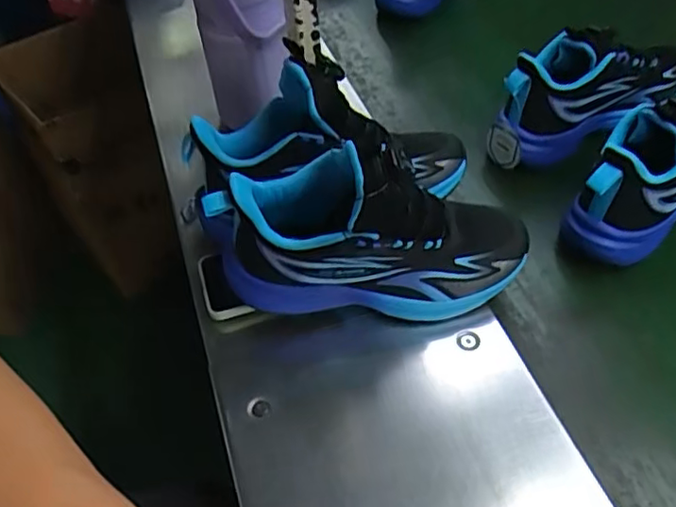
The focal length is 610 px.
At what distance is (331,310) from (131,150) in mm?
784

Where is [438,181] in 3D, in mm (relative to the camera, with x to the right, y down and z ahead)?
(91, -64, 560)

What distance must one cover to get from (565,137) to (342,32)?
0.39 metres

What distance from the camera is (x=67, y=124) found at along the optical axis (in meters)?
1.08

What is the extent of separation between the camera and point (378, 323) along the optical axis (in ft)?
1.69

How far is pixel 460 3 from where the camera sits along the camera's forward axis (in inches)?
36.13

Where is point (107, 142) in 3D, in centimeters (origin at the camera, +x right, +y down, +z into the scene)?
(-43.1, -20.7, 115.0)

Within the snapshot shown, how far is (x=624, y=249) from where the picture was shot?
0.55 m

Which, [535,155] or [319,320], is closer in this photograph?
[319,320]

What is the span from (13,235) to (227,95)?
0.88 meters

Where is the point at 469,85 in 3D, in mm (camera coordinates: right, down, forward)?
(181, -229, 857)

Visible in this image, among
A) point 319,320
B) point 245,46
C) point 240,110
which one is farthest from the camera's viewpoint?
point 240,110

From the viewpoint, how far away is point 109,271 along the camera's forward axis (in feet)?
4.63

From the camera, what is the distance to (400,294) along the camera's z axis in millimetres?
490

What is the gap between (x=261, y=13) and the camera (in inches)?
23.35

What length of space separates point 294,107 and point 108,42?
753mm

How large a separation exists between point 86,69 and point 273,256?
2.798 feet

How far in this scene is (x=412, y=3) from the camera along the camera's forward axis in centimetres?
88.7

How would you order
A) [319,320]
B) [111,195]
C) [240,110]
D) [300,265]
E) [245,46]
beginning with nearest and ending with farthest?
[300,265] < [319,320] < [245,46] < [240,110] < [111,195]

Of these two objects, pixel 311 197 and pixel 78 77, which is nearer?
pixel 311 197

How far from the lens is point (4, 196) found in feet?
4.36

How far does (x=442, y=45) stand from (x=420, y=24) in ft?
0.16

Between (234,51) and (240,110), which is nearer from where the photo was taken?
(234,51)
